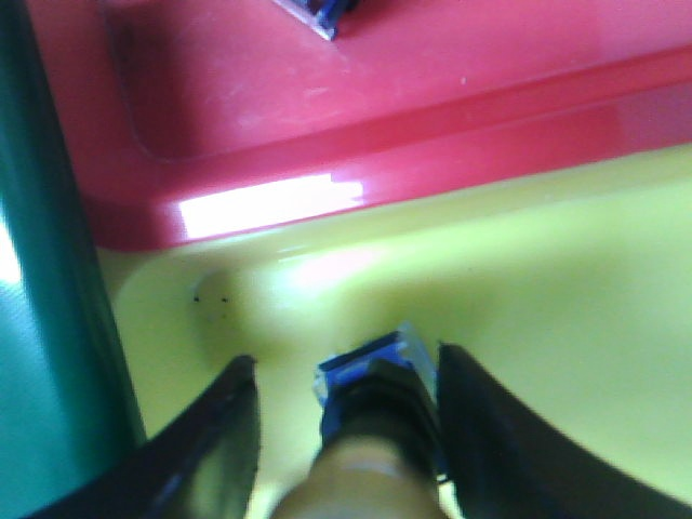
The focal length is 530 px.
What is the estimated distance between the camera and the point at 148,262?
0.147 m

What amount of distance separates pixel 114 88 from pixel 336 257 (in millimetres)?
84

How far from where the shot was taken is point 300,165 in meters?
0.133

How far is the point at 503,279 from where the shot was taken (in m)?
0.159

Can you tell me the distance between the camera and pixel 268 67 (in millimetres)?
158

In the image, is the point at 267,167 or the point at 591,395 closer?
the point at 267,167

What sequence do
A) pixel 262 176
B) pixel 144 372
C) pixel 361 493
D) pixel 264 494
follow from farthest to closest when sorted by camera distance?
pixel 264 494
pixel 144 372
pixel 262 176
pixel 361 493

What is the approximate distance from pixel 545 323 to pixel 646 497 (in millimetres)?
100

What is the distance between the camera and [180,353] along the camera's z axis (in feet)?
0.557

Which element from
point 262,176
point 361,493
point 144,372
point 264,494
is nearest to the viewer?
point 361,493

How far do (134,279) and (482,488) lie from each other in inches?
4.03

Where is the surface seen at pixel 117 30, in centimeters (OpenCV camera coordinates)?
(-6.8, -6.5, 16.2)

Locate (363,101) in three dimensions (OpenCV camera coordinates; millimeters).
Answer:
(6, -43, 155)

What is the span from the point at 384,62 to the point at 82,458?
0.408 ft

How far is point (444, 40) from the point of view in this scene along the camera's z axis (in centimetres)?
15.0

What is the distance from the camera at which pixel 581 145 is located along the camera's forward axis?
121 millimetres

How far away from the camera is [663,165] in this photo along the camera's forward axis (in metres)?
0.144

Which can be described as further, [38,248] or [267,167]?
[267,167]

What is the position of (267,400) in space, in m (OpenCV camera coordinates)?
(-0.025, 0.050, 0.175)

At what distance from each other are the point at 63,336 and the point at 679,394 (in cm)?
16.5

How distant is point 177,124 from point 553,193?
11.2 cm

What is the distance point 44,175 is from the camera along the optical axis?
109 millimetres
